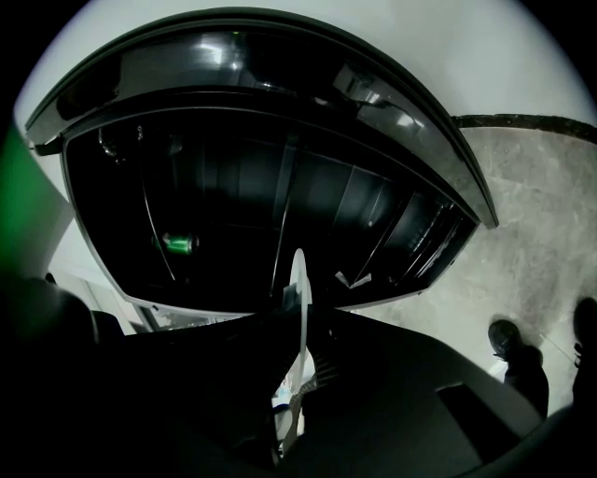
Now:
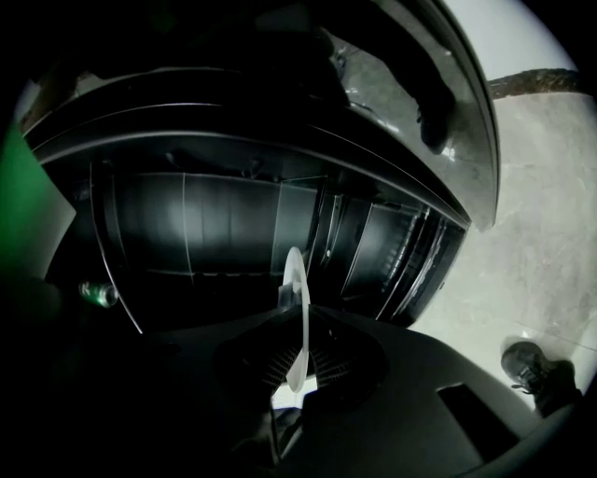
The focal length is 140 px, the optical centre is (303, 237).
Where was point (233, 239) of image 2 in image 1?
[305, 202]
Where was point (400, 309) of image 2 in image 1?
[419, 274]
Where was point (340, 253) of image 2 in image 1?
[381, 224]
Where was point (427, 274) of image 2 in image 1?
[443, 252]
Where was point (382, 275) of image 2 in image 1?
[408, 247]
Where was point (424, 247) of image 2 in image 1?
[444, 230]
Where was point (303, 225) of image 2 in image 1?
[358, 198]
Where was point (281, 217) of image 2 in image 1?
[344, 189]
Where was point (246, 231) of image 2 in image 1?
[316, 197]
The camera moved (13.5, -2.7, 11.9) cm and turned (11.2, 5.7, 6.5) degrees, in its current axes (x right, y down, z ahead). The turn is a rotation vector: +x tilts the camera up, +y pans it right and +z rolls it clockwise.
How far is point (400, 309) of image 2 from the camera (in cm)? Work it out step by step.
In image 1: (419, 274)
Lens distortion: too large to triangulate
Depth by eye ≈ 34.6 cm
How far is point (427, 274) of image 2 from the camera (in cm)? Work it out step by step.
In image 1: (443, 252)
Lens distortion: too large to triangulate
Depth by eye ≈ 31.9 cm
